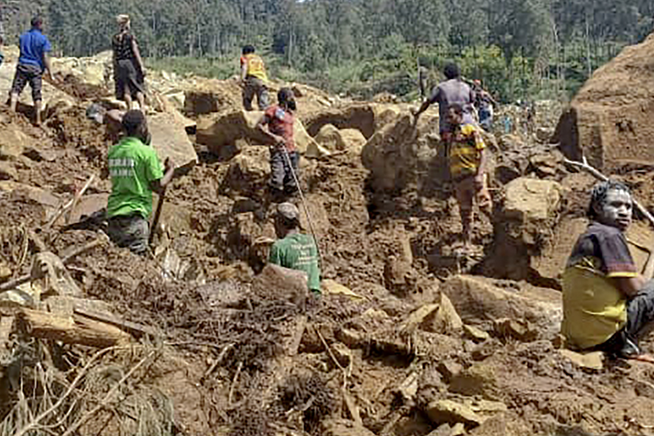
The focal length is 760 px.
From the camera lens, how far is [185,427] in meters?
3.23

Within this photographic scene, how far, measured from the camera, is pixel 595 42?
159ft

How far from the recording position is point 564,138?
792cm

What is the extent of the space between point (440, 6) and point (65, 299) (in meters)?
50.8

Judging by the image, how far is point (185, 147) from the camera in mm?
8784

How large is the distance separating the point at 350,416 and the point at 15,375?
1.44 meters

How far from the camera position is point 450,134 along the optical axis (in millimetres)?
7234

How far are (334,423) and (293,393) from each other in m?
0.26

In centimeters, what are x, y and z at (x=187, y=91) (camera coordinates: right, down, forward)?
(-217, -197, 1198)

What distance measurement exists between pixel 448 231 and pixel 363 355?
149 inches

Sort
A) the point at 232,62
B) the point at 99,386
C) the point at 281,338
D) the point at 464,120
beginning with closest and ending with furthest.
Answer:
1. the point at 99,386
2. the point at 281,338
3. the point at 464,120
4. the point at 232,62

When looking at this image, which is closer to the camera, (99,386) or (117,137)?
(99,386)

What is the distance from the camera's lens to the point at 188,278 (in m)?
6.25

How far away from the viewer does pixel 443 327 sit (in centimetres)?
446

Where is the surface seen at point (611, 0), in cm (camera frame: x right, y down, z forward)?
(1851, -1418, 4803)

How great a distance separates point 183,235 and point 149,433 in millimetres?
4983

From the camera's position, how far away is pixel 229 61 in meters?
48.7

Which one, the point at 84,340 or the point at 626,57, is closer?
the point at 84,340

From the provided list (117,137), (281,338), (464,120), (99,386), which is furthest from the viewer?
(117,137)

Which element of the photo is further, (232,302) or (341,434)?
(232,302)

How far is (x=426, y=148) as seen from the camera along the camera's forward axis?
8199 millimetres

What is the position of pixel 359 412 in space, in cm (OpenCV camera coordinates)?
(16, 91, 359)

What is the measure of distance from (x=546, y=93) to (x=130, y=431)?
3040 centimetres
